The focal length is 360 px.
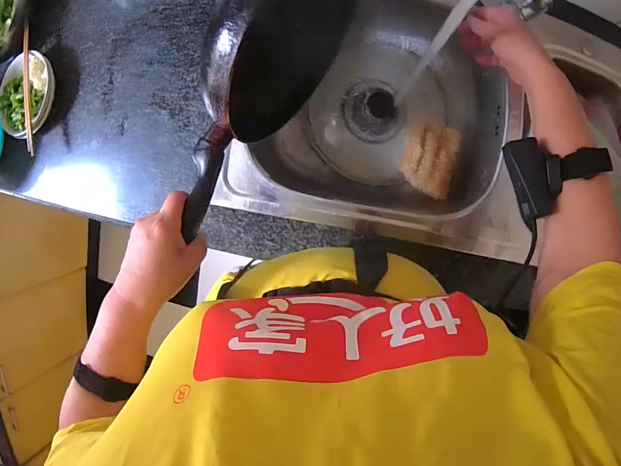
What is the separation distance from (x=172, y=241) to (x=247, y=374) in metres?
0.16

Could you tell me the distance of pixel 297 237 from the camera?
51.7 centimetres

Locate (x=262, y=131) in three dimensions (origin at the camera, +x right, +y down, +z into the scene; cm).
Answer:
(-5.9, -12.8, 44.1)

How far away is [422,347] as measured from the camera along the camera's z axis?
21.7cm

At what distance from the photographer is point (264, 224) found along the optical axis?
1.703 feet

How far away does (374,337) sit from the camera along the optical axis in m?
0.24

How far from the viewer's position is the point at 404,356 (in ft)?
0.70

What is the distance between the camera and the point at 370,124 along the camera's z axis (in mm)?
589

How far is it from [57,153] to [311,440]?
2.213 ft

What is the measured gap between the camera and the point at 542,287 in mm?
283

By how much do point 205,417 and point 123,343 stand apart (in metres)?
0.15

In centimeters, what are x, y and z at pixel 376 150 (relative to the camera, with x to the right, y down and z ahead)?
(12.1, -14.5, 62.8)

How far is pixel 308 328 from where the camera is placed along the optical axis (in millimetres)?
241

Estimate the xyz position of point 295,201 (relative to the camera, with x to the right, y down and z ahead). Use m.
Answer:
(-0.021, -0.044, 0.508)

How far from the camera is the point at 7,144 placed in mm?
574

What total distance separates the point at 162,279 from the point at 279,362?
15.0 centimetres

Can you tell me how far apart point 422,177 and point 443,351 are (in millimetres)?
390
